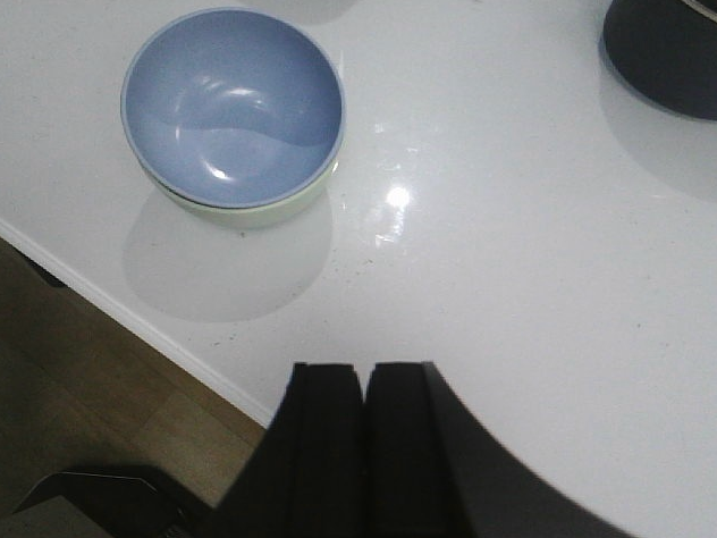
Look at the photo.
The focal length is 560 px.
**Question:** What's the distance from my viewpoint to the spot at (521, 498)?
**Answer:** approx. 8 centimeters

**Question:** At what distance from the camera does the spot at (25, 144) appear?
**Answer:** approx. 41 centimeters

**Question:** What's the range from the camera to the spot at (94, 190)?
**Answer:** approx. 40 centimeters

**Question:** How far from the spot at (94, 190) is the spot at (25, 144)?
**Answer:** approx. 7 centimeters

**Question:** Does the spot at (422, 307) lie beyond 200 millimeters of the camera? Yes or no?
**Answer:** yes

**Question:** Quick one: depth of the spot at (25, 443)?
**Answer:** approx. 100 centimeters

